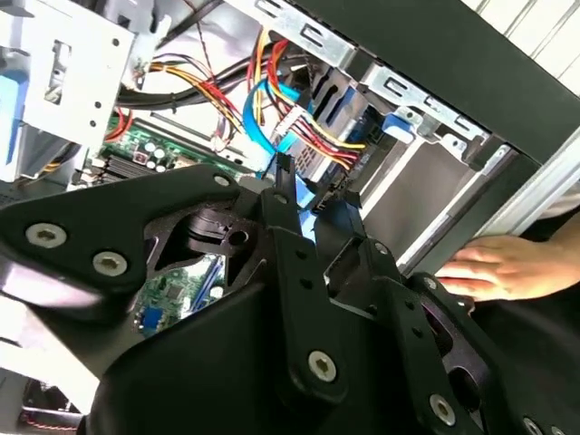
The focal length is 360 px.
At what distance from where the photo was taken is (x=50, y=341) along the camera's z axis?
2.46 inches

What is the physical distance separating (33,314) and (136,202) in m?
0.03

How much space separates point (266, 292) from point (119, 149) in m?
0.30

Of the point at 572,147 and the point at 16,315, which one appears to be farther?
the point at 572,147

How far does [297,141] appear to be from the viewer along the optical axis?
273 mm

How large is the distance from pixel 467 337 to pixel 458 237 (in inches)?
5.62

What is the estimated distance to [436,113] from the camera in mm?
182

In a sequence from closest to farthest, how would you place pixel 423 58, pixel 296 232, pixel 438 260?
pixel 296 232 → pixel 423 58 → pixel 438 260

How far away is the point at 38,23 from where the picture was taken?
5.70 inches

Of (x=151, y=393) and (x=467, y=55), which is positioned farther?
(x=467, y=55)

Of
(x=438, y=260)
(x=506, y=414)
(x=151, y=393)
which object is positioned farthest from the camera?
(x=438, y=260)

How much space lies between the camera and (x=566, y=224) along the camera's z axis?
1.600 ft

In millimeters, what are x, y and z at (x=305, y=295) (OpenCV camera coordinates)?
(4, 18, 79)

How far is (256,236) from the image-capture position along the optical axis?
110 millimetres

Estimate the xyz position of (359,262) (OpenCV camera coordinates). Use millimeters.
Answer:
(23, 15, 116)

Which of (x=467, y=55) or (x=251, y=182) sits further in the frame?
(x=467, y=55)

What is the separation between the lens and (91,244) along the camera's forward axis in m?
0.07

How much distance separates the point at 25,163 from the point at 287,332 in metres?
0.19

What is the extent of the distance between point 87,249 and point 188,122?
28.7 cm

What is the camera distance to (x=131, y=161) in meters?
0.33

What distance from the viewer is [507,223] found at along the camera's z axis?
46.5cm

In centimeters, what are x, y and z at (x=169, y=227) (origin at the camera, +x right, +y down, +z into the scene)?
(-3.0, 0.3, 9.0)

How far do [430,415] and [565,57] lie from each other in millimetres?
420
